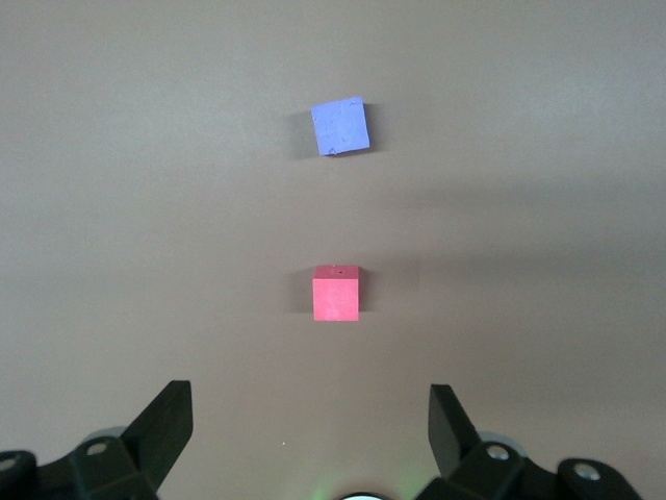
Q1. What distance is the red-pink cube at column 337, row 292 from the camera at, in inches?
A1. 21 in or so.

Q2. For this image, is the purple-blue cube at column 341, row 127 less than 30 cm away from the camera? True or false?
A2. False.

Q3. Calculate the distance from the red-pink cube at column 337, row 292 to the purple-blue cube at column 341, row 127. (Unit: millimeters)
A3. Around 207 mm.

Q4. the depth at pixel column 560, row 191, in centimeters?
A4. Roughly 54 cm from the viewpoint.

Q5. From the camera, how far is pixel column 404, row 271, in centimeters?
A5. The depth is 58 cm.

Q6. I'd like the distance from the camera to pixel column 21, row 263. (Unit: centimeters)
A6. Somewhere near 60 cm.

